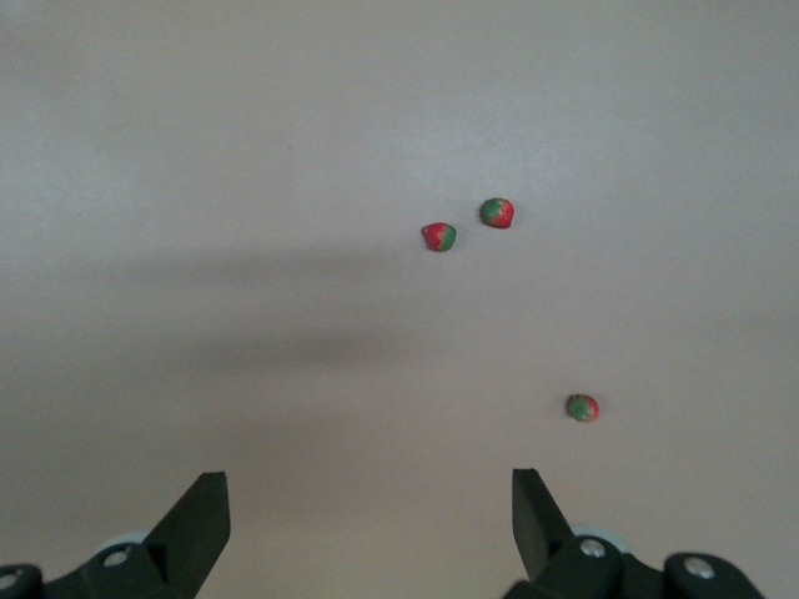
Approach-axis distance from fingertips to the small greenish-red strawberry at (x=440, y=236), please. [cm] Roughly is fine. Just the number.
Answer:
36
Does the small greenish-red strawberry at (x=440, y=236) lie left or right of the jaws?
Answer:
right
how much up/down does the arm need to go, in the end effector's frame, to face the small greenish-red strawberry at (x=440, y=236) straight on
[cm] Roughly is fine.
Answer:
up: 9
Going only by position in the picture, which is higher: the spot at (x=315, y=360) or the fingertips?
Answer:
the spot at (x=315, y=360)
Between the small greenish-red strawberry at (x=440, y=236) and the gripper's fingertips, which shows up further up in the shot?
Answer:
the small greenish-red strawberry at (x=440, y=236)
